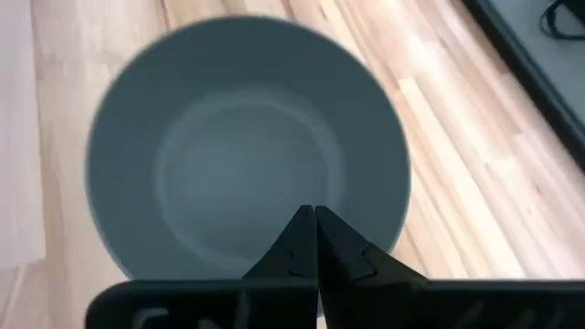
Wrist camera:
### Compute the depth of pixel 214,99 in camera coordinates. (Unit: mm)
200 mm

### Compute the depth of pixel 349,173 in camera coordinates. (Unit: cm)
19.0 cm

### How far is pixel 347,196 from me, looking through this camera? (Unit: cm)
18.5 cm

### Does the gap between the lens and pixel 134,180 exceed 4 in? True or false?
True

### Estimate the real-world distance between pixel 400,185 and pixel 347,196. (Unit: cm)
3.6 cm

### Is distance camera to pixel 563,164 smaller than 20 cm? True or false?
False

